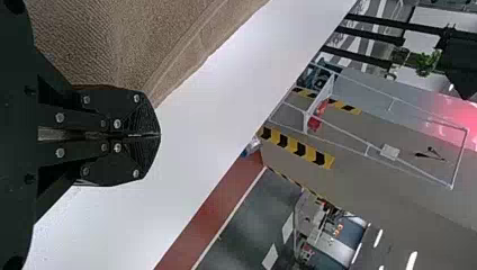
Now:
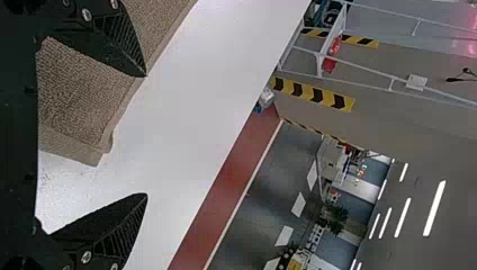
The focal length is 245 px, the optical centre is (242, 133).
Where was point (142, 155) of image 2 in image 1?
[147, 182]
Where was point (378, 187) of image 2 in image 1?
[353, 250]
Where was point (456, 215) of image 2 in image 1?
out of view
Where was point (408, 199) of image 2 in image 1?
[381, 267]
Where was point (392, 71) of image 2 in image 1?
[369, 138]
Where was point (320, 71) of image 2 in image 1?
[305, 128]
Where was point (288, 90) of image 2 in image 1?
[274, 140]
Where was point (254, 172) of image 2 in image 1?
[230, 216]
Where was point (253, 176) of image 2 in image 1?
[229, 219]
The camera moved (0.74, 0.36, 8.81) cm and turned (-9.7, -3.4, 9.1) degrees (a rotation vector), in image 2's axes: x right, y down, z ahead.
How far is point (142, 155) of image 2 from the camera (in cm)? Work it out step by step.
In image 1: (147, 182)
Lens distortion: small
Corrected for the turn = (147, 182) rotated by (9.7, 3.4, -9.1) degrees = (171, 152)
Disparity in x = 171 - 142 = 29 px
Pixels from centre = 171 - 242 = -71 px
Depth = (focal length * move right - pixels from centre * move ahead) / disparity = (245 * 0.74 - (-71) * 8.81) / 29 = (181.3 - (-625.51)) / 29 = 806.81 / 29 = 27.8 cm
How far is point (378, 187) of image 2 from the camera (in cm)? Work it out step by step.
In image 1: (353, 250)
Lens distortion: small
Corrected for the turn = (353, 250) rotated by (9.7, 3.4, -9.1) degrees = (378, 186)
Disparity in y = 186 - 187 = -1 px, too small to triangulate
Estimated depth ~ 1217.1 cm
